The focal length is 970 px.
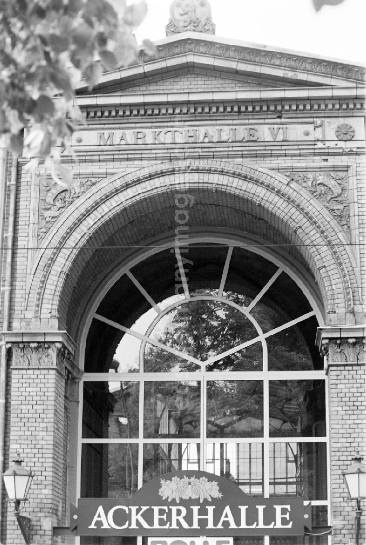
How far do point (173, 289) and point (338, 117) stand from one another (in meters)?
4.15

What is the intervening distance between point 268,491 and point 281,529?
153 cm

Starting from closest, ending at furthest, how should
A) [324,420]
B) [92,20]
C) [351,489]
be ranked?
[92,20] < [351,489] < [324,420]

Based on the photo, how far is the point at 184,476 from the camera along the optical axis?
47.6 ft

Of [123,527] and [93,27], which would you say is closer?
[93,27]

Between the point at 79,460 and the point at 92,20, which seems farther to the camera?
the point at 79,460

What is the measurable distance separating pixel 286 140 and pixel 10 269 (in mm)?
4764

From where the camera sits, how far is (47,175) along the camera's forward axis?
1535 cm

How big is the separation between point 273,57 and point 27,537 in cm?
819

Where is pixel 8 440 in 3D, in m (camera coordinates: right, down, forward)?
(-2.57, 2.48, 14.33)

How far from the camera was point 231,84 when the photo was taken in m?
15.6

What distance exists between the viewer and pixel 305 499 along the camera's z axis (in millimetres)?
15414

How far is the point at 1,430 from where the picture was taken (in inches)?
563

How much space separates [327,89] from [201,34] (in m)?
2.19

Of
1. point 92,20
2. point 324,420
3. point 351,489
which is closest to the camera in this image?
point 92,20

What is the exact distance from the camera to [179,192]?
15.4 m

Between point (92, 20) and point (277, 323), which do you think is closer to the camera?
point (92, 20)

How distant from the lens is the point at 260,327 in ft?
54.0

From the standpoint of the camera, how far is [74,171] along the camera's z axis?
1540 cm

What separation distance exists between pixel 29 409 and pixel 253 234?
503 centimetres

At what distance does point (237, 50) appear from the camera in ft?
50.7

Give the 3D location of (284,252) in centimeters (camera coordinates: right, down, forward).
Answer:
(174, -34, 1658)

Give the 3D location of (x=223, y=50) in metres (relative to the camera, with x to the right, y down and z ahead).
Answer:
(0.65, -3.54, 15.48)
